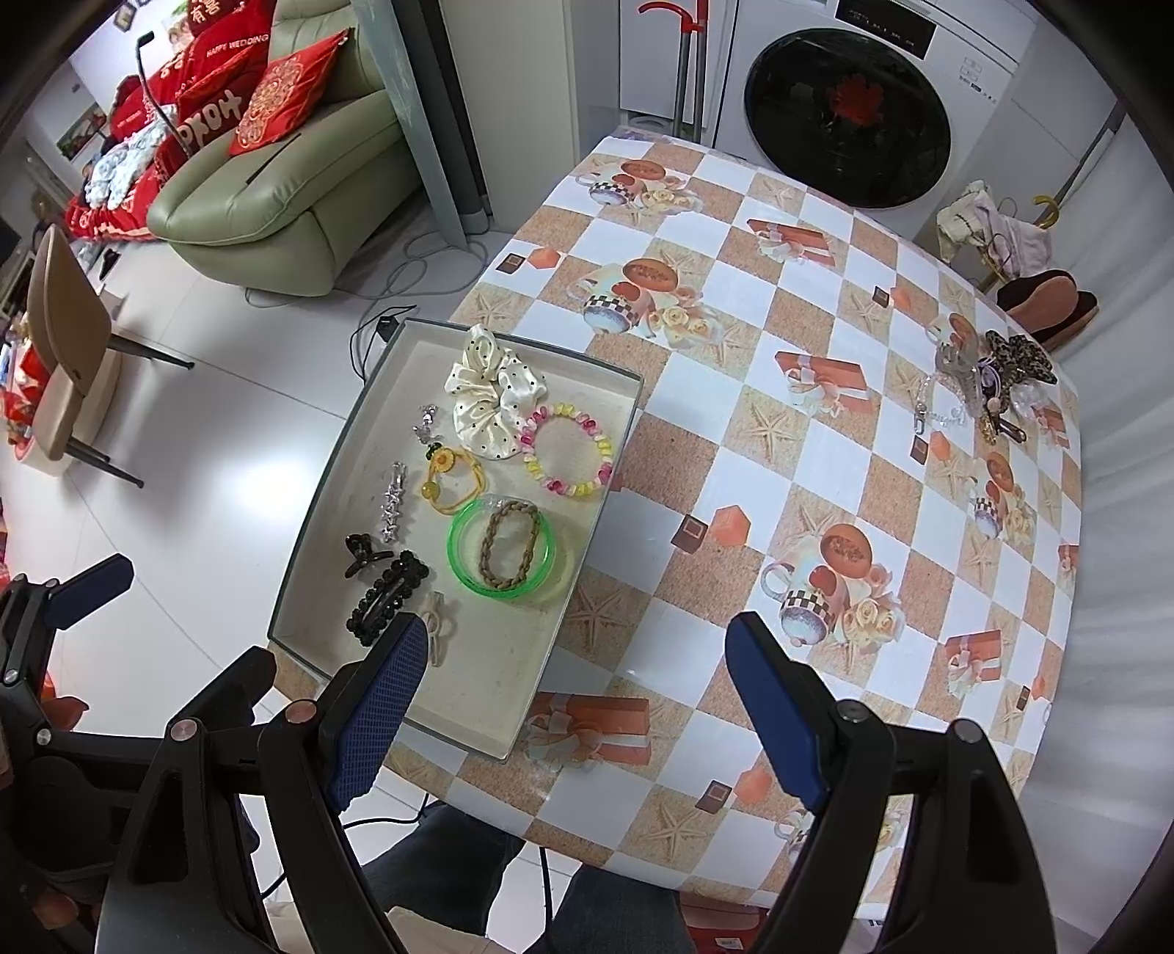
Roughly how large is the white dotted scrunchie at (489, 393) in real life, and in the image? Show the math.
True size ≈ 8.0 cm
Opposite edges: (466, 447), (513, 351)
Apparent size = sqrt((513 - 466)^2 + (447 - 351)^2) = 107 px
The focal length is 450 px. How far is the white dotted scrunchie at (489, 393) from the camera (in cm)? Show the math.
Distance from the camera = focal length * true size / apparent size = 450 * 8.0 / 107 = 33.6 cm
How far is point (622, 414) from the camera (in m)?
0.349
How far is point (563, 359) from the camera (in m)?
0.339
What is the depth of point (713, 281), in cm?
38.2
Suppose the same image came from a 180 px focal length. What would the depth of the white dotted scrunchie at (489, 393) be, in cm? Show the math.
Distance from the camera = focal length * true size / apparent size = 180 * 8.0 / 107 = 13.5 cm
